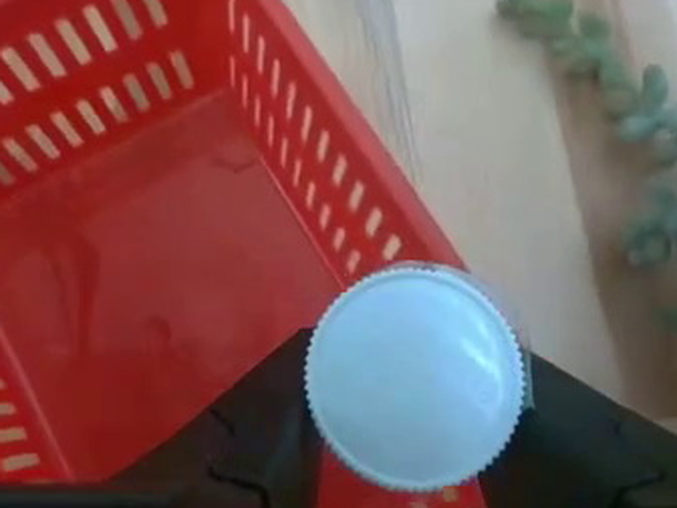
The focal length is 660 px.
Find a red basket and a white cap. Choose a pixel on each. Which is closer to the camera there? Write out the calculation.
Red basket: at (77, 192), depth ≈ 18.5 cm
White cap: at (414, 377), depth ≈ 8.3 cm
Compare the depths: 8.3 < 18.5
Answer: white cap
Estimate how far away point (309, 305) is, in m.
0.177
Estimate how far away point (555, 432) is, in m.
0.070
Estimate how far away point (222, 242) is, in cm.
18.2
